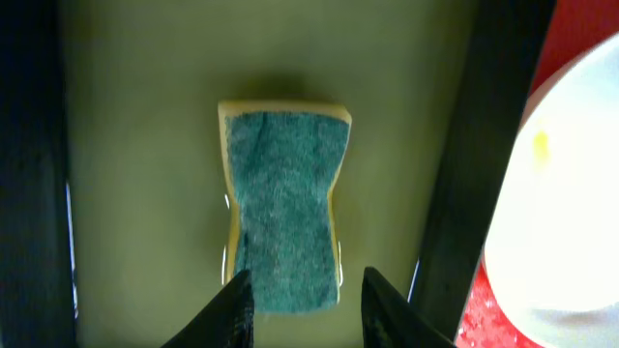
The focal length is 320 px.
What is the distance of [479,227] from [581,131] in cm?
8.8

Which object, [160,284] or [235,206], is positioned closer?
[235,206]

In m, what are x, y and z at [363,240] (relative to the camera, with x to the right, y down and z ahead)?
(0.028, 0.035, 0.166)

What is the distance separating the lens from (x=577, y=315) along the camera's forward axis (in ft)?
0.634

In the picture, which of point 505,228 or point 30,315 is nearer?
point 30,315

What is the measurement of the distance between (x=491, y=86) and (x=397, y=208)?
0.071m

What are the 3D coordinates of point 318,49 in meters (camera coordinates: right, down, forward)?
(0.004, -0.056, 0.139)

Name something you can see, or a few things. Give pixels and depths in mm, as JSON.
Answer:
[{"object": "sponge", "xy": [285, 209], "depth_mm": 130}]

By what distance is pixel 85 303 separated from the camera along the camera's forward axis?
0.515ft

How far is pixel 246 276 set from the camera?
0.087 metres

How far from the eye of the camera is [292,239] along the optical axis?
0.133m

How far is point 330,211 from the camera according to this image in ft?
0.456

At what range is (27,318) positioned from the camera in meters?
0.127

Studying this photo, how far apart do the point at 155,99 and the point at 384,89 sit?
103 mm

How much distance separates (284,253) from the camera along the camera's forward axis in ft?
0.439

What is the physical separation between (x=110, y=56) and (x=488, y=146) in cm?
16.4

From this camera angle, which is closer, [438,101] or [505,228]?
[438,101]

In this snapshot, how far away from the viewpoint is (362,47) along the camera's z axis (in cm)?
14.1
